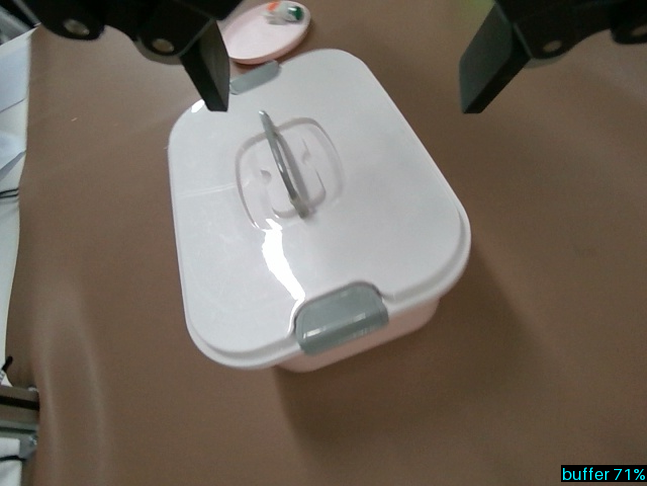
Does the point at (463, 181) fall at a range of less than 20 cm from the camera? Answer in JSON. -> {"answer": false}
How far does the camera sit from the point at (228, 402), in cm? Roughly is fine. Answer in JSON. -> {"answer_cm": 42}
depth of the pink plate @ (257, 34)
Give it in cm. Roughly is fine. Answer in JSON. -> {"answer_cm": 78}
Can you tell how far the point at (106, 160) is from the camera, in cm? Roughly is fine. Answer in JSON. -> {"answer_cm": 71}
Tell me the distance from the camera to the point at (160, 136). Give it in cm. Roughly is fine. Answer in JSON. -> {"answer_cm": 70}
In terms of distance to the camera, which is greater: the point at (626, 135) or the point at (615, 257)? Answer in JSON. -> {"answer": "point at (626, 135)"}
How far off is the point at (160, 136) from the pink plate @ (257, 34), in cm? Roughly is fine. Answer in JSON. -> {"answer_cm": 29}
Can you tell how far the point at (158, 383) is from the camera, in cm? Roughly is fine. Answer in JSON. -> {"answer_cm": 46}
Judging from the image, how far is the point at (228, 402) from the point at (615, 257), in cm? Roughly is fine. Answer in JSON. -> {"answer_cm": 43}
